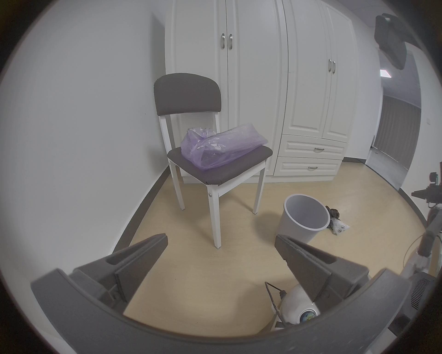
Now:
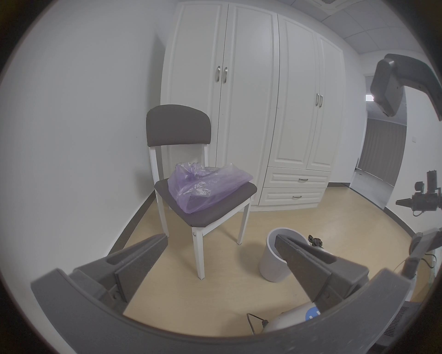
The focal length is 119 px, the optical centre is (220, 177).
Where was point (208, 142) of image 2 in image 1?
[219, 110]
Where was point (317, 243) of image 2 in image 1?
[334, 214]
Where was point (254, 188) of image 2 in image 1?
[269, 151]
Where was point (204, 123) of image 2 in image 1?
[213, 89]
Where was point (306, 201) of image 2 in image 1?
[321, 173]
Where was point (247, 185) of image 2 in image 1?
[262, 148]
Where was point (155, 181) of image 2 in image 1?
[168, 150]
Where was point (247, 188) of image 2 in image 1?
[263, 150]
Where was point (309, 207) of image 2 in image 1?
[324, 180]
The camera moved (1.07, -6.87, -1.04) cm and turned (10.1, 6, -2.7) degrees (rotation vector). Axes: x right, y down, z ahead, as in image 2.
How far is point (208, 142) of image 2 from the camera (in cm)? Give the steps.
In image 1: (219, 110)
Lens distortion: too large to triangulate
Depth by eye ~ 74.0 cm
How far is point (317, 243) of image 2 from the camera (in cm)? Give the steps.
In image 1: (334, 214)
Lens distortion: too large to triangulate
Depth by eye ~ 59.1 cm
